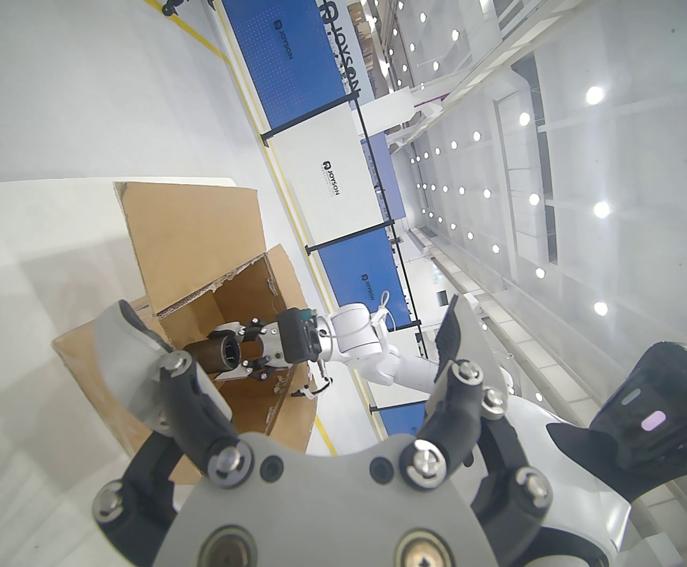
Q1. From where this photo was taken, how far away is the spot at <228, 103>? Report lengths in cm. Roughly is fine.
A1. 231 cm, roughly.

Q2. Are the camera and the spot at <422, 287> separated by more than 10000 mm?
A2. no

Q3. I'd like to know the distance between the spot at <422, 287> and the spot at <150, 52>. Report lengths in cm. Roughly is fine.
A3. Just about 702 cm.

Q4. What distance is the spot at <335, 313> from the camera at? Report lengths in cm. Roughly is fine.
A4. About 48 cm from the camera.

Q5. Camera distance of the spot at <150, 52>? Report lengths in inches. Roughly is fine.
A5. 57 in, roughly.

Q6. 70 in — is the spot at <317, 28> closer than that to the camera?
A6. no

